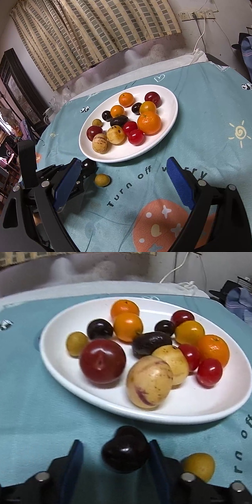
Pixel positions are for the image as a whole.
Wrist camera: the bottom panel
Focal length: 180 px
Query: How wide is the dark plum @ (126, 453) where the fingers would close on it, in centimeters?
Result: Approx. 2.6 centimeters
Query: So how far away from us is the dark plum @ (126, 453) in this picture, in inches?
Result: Approx. 4.0 inches
